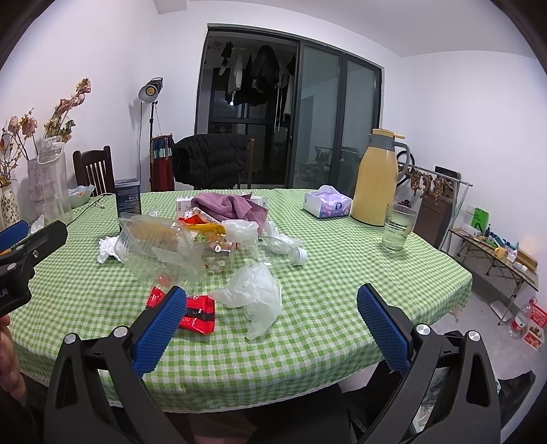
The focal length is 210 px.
is the spot at pixel (168, 135) closer than 1.1 m to the camera
(A) Yes
(B) No
B
I'd like the distance from the camera to the spot at pixel (150, 165).
(A) 0.87 m
(B) 0.46 m
(C) 1.64 m
(D) 3.09 m
C
what depth is the spot at pixel (327, 313) at
(A) 0.13 m
(B) 0.06 m
(C) 0.58 m
(D) 0.28 m
D
The spot at pixel (173, 87) is how far from the camera?
(A) 1.53 m
(B) 0.96 m
A
What distance separates the spot at pixel (271, 118) from the spot at pixel (327, 313)?
(A) 2.24 m
(B) 3.80 m
B
How far does the spot at pixel (271, 118) lie from the point of view of this shot?
(A) 6.18 m
(B) 3.46 m
(C) 1.94 m
B
In this image, is the spot at pixel (209, 221) over 0.3 m away from the camera?
(A) Yes
(B) No
A
